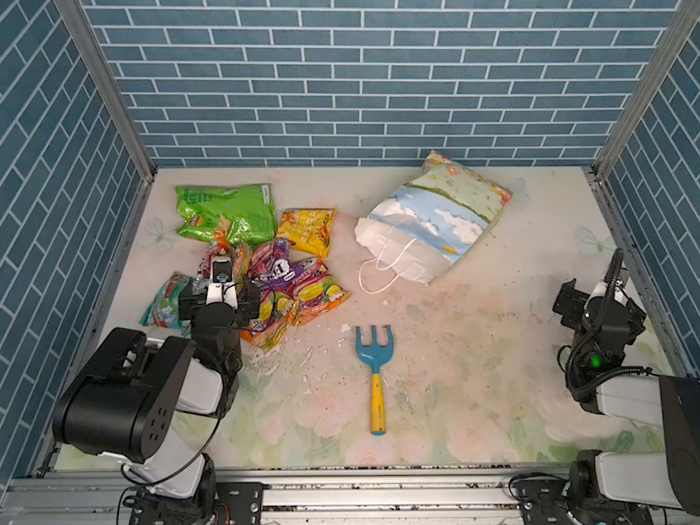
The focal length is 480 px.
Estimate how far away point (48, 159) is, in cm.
88.1
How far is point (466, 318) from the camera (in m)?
0.975
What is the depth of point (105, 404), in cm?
46.4
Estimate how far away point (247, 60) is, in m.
1.047
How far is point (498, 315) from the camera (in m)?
0.977
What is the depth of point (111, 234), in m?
1.123
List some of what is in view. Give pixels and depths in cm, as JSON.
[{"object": "blue yellow toy rake", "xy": [376, 355], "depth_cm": 89.6}]
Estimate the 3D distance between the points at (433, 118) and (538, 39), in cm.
28.7
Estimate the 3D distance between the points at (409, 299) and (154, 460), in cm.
58.1
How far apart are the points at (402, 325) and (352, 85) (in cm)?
54.3
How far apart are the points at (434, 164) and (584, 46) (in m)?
0.402
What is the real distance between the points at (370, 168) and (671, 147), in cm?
68.0
